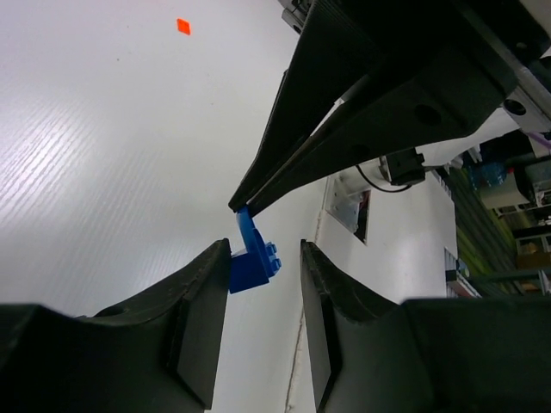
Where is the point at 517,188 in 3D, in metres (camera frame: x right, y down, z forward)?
(3.052, -0.230, 4.265)

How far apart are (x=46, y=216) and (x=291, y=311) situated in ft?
0.974

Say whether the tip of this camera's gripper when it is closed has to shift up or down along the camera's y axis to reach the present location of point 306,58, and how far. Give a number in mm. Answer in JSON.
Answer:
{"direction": "up", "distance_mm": 62}

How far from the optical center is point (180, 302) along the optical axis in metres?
0.081

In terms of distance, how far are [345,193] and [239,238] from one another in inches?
10.36

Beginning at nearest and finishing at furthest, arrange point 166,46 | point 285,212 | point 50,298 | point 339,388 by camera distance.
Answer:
1. point 339,388
2. point 50,298
3. point 166,46
4. point 285,212

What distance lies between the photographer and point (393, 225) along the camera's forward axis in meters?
0.726

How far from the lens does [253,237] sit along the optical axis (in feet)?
0.512

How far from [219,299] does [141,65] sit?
33.1cm

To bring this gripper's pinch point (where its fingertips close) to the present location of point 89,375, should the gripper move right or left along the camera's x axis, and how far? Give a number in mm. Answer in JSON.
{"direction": "left", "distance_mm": 20}

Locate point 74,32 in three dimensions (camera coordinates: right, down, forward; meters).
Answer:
(-0.196, -0.167, 0.320)

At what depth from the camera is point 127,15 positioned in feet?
1.209

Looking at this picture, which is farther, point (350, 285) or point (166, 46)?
point (166, 46)

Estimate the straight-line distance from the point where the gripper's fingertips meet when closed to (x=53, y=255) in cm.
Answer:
20.7

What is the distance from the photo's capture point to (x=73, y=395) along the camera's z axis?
1.70 inches

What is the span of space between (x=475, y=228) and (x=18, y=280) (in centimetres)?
468.6

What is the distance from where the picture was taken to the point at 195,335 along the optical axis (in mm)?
89

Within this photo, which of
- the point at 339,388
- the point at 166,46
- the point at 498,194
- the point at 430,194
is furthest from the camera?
the point at 498,194

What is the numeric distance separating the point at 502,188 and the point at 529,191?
1.019ft

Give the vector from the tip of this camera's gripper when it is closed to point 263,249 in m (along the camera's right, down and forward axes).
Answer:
(-0.001, 0.002, 0.012)

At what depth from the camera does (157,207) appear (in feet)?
1.115

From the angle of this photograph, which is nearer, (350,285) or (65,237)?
(350,285)

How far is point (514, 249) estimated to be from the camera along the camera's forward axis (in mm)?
5031

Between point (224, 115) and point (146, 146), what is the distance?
126mm

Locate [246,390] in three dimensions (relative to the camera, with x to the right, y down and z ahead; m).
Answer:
(-0.035, 0.199, 0.363)

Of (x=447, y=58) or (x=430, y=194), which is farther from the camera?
(x=430, y=194)

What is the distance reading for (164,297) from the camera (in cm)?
8.4
